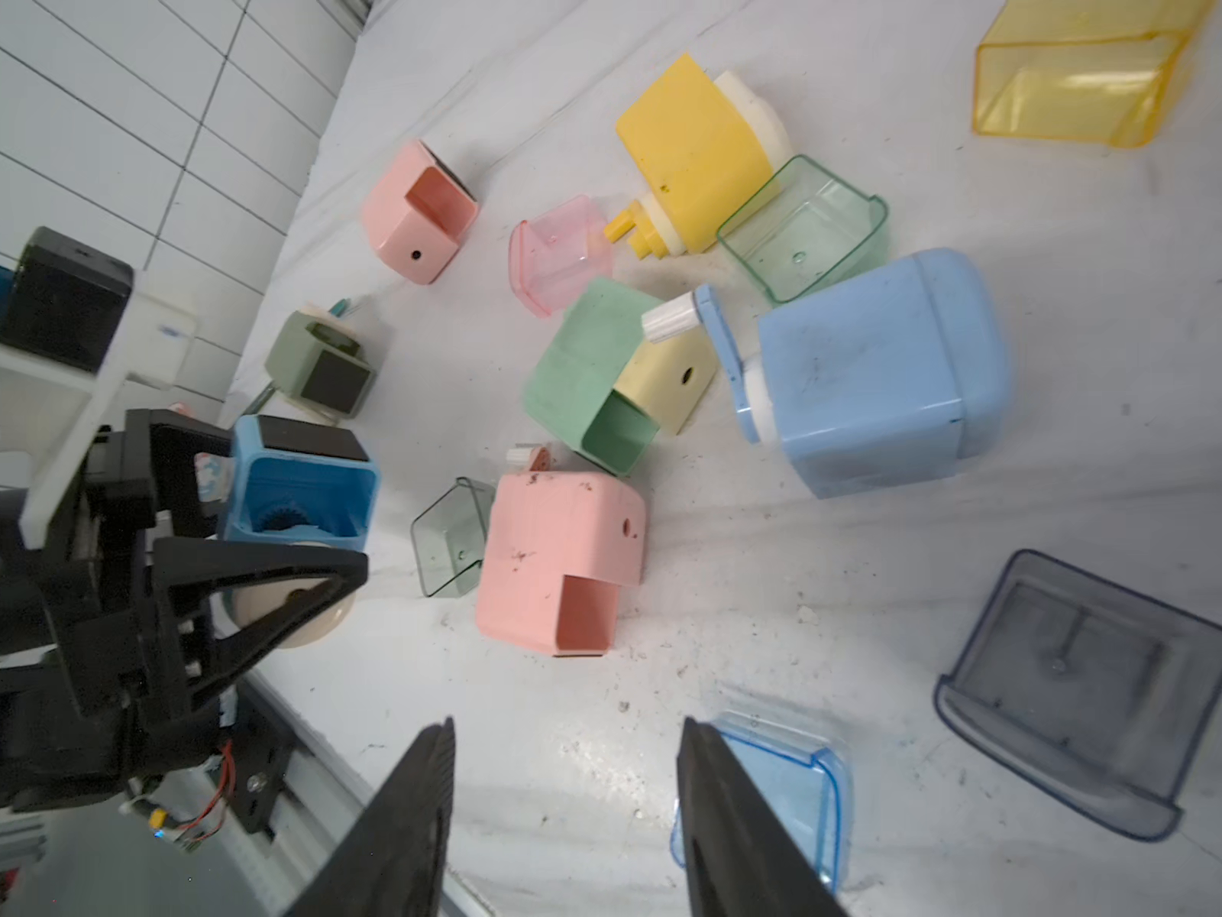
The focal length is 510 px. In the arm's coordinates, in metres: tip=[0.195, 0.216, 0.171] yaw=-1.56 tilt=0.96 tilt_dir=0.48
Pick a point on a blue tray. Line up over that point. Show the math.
Blue tray: at (783, 785)
Spot straight below the gripper: (770, 703)
Offset right in the image ≈ 0.002 m
Offset up in the image ≈ -0.028 m
Image right, in the arm's axes = (cos(yaw), sin(yaw)) = (cos(-1.56), sin(-1.56)) = (0.011, -1.000)
Image up, in the arm's axes = (-sin(yaw), cos(yaw)) = (1.000, 0.011)
Move = offset right · image right + offset up · image up = 0.002 · (0.011, -1.000) + (-0.028) · (1.000, 0.011) = (-0.028, -0.002) m
Goal = tip + move = (0.195, 0.216) + (-0.028, -0.002) = (0.167, 0.214) m
Distance to move = √((-0.028)² + (-0.002)²) = 0.028 m
Already lined up (within 0.02 m)? 0.028 ≥ 0.02, so no
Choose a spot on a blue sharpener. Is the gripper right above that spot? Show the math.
Blue sharpener: at (299, 476)
Spot straight below the gripper: (770, 703)
Offset right in the image ≈ -0.163 m
Offset up in the image ≈ 0.087 m
Image right, in the arm's axes = (cos(yaw), sin(yaw)) = (cos(-1.56), sin(-1.56)) = (0.011, -1.000)
Image up, in the arm's axes = (-sin(yaw), cos(yaw)) = (1.000, 0.011)
Move = offset right · image right + offset up · image up = -0.163 · (0.011, -1.000) + 0.087 · (1.000, 0.011) = (0.085, 0.164) m
Goal = tip + move = (0.195, 0.216) + (0.085, 0.164) = (0.280, 0.380) m
Distance to move = √(0.085² + 0.164²) = 0.185 m
Lined up (within 0.02 m)? 0.185 ≥ 0.02, so no
